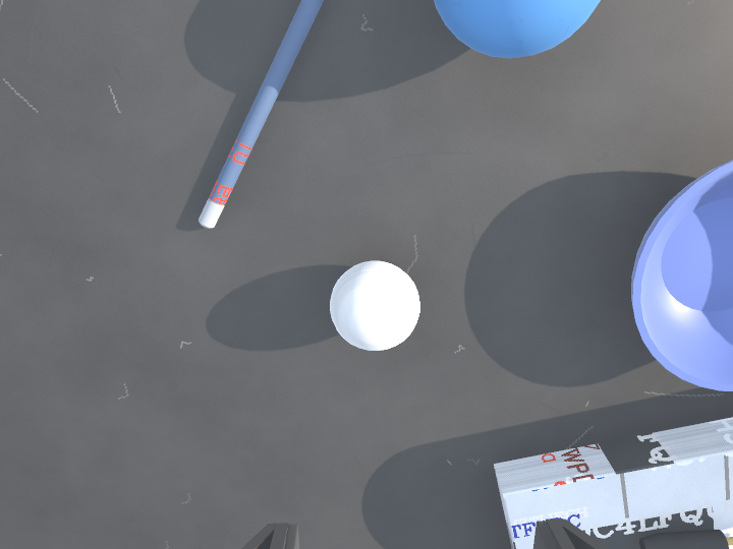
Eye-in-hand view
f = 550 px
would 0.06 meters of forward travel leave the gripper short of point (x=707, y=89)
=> yes
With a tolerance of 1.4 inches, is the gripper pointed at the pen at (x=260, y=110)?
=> no
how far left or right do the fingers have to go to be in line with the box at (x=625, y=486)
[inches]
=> right: 4.3 inches
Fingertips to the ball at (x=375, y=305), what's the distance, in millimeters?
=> around 110 millimeters
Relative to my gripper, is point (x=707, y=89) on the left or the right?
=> right
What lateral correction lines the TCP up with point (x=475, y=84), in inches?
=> right: 1.4 inches
